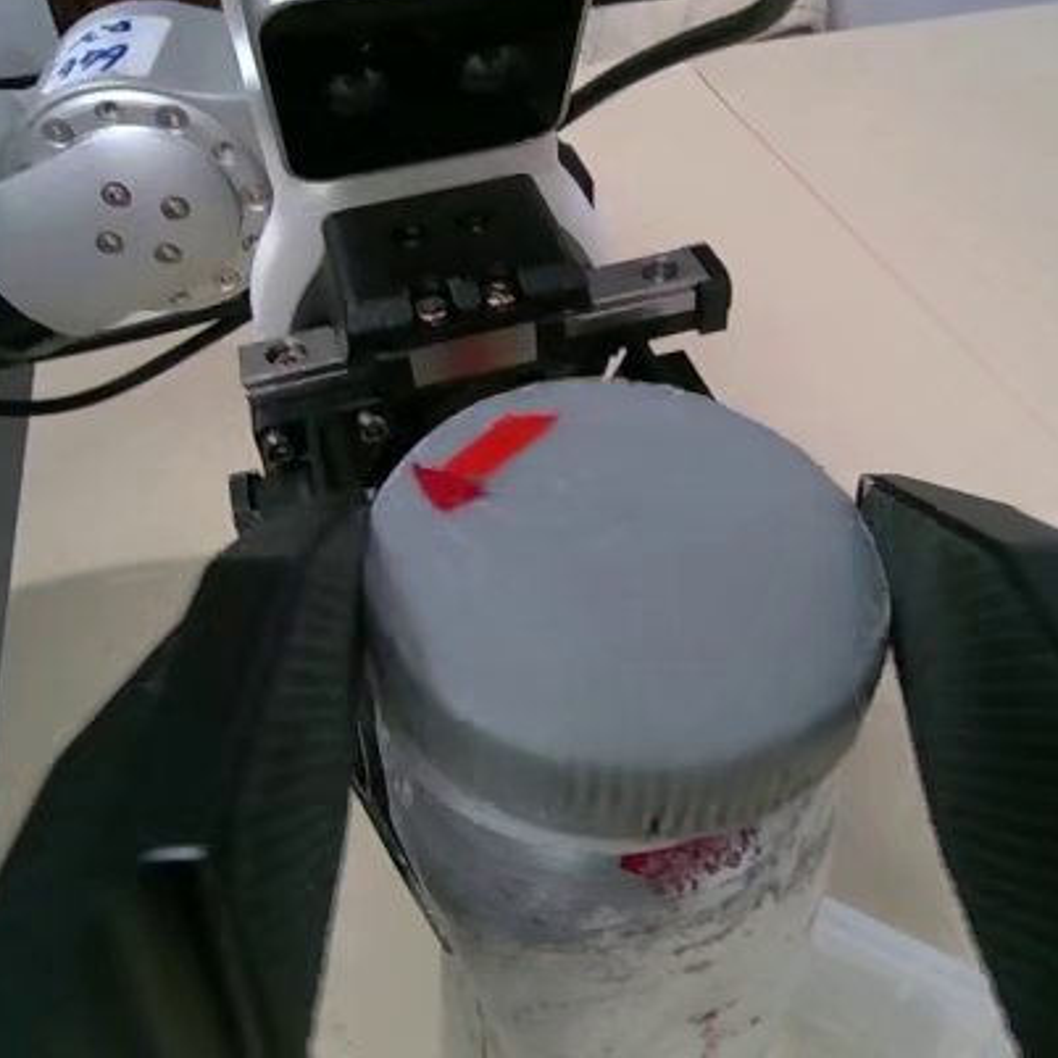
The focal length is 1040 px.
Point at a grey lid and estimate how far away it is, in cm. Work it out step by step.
Pixel: (630, 643)
Edge pixels: (367, 585), (886, 637)
Size in the image = √((886 − 367)² + (637 − 585)²) = 522 px
Actual size ≈ 4.7 cm
Distance from the camera = focal length × actual size / size in the image = 1040 × 4.7 / 522 = 9.4 cm
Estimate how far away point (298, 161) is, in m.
0.142
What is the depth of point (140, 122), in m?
0.202
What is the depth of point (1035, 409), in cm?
42.3
